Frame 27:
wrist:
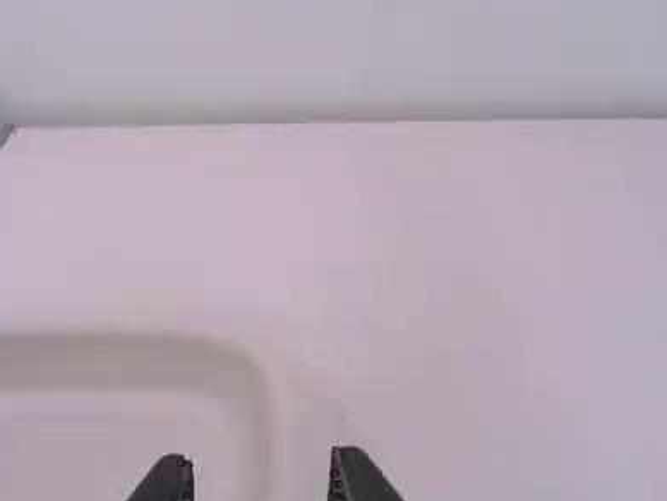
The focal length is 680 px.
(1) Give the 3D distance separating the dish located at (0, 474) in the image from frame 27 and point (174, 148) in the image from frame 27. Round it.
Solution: 29 cm.
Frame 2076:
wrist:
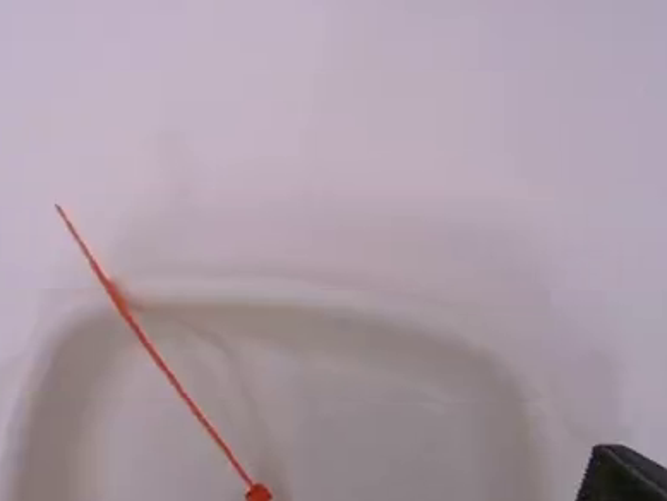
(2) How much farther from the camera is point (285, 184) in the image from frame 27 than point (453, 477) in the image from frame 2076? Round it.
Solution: 22 cm.
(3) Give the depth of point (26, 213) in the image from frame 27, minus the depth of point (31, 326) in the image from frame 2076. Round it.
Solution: 16 cm.
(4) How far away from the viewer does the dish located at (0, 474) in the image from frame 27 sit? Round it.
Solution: 29 cm.
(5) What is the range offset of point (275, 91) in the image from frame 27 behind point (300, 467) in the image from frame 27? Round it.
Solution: 28 cm.
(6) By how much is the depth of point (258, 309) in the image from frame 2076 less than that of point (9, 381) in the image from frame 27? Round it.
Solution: 6 cm.
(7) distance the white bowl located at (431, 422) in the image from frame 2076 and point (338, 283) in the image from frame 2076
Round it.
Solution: 7 cm.
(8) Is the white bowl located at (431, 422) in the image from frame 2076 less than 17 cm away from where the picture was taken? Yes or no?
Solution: No.
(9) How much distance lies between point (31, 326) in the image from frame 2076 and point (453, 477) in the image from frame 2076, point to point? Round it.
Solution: 18 cm.
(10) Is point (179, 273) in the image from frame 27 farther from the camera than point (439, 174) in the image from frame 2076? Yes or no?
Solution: Yes.
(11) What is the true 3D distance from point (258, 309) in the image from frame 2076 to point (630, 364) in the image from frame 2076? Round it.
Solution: 15 cm.
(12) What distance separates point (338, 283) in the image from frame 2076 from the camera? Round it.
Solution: 28 cm.
